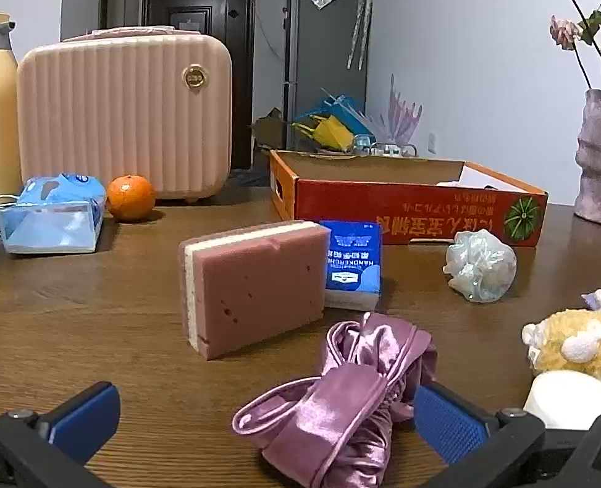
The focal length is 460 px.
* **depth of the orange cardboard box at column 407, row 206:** 498mm
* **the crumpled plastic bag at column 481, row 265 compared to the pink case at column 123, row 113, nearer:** The crumpled plastic bag
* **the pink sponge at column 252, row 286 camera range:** 287mm
